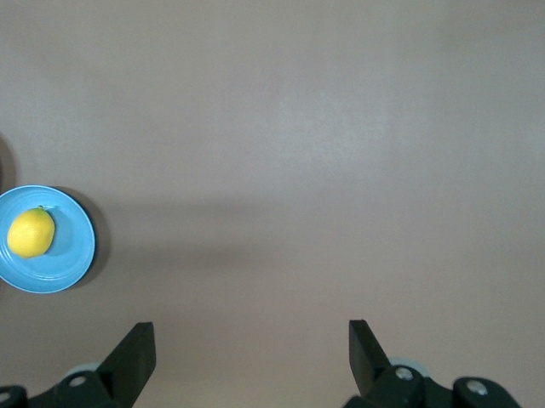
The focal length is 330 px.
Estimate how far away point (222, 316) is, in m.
0.629
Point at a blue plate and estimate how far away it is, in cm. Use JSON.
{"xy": [49, 272], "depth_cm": 60.4}
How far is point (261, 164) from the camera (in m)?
0.597
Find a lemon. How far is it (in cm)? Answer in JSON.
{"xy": [31, 233], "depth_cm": 54.3}
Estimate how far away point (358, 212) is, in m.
0.610
